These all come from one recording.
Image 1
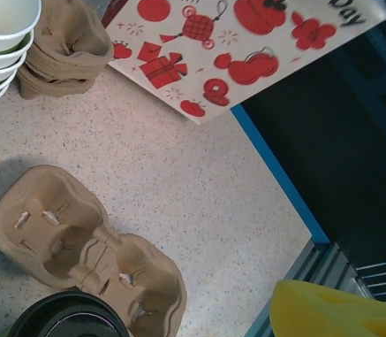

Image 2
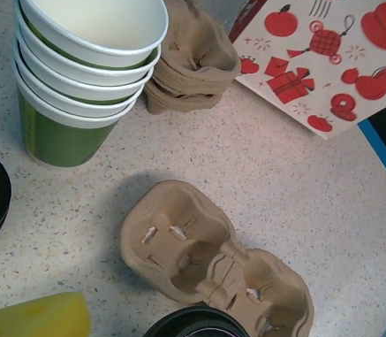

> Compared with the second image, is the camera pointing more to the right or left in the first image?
right
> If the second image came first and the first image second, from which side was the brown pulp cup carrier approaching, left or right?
right
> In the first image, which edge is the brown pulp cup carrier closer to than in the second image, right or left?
left
